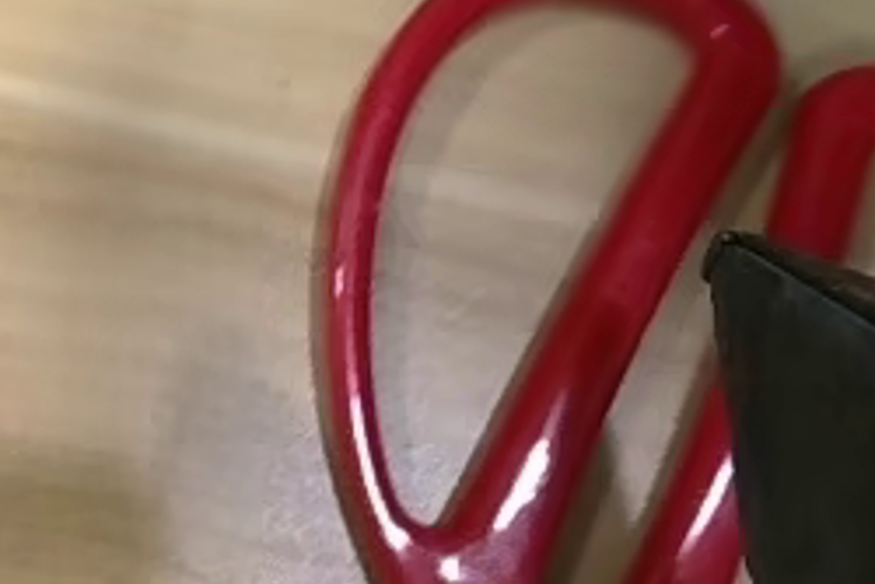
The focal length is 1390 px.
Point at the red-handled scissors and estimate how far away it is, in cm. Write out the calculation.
Location: (460, 582)
Edge pixels: (326, 266), (629, 364)
Apparent size = sqrt((629 - 326)^2 + (364 - 266)^2) = 318 px
Physical size: about 3.5 cm
Depth = focal length * physical size / apparent size = 1390 * 3.5 / 318 = 15.3 cm
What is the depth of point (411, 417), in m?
0.152
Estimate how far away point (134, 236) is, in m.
0.159
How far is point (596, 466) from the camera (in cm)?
15.0
